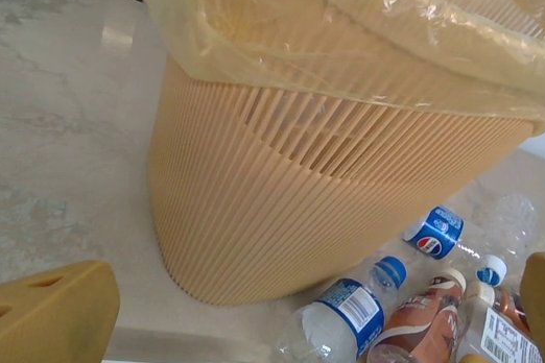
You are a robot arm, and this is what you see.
[request] Give the two-axis move, ignoring depth, that centers the gripper on the white Nescafe cap @ column 479, row 290.
[reply] Move 18.3 cm right and 28.8 cm down to align with the white Nescafe cap @ column 479, row 290.
[request] Which way is the yellow cap @ column 473, row 361 from the fingertips, left or right, and how far?
[reply] It's 14.5 cm right.
[request] Based on the hand-eye camera, up or down to aim at the yellow cap @ column 473, row 361?
[reply] Down, as the camera sees it.
[request] Approach-axis distance from fingertips to the bin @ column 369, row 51, please.
[reply] Roughly 7.5 cm ahead of the tips.
[request] What would it take, sideways and vertically, for the arm to point at the bin?
[reply] That's 1.9 cm right and 3.2 cm up.
[request] What forward advance puts the fingertips level with the yellow cap @ column 473, row 361?
[reply] About 16.8 cm, forward only.
